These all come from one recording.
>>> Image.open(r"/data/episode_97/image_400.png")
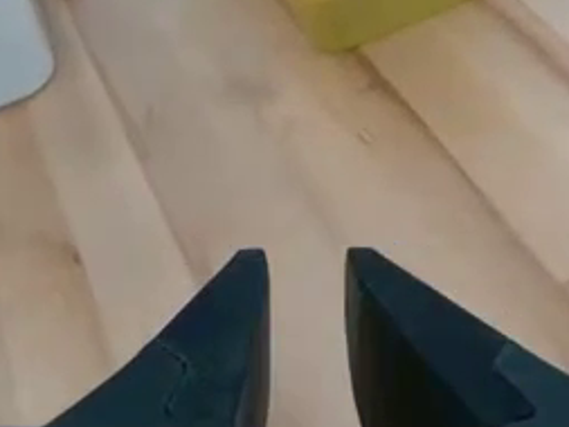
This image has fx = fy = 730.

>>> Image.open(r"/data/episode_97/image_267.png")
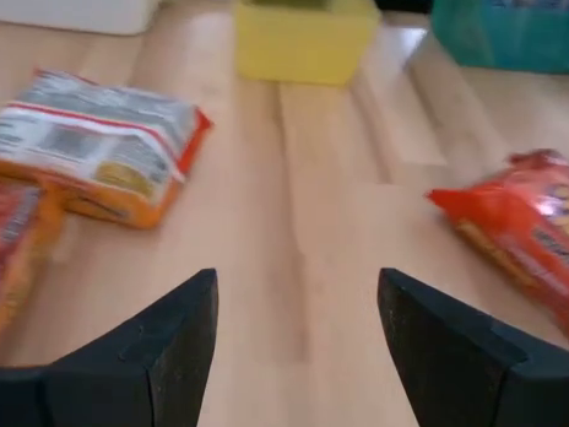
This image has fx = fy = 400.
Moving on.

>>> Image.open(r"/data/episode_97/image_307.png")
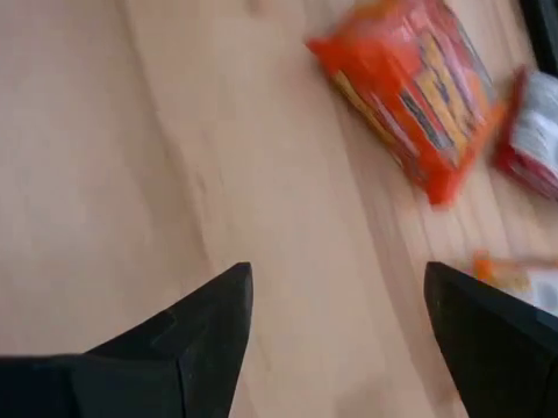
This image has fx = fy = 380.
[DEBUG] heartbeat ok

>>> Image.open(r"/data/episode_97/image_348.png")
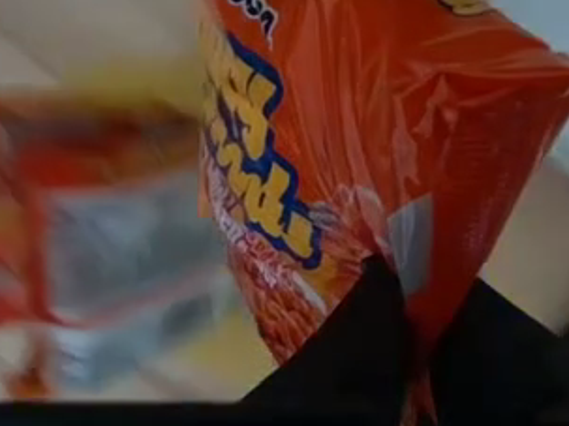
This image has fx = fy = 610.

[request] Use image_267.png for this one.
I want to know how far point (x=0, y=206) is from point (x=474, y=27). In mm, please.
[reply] 457 millimetres
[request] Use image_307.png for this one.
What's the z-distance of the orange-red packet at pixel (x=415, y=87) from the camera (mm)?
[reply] 229 millimetres
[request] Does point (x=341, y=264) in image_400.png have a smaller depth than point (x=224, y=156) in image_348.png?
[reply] no
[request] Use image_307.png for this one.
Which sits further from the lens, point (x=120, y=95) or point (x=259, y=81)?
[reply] point (x=259, y=81)
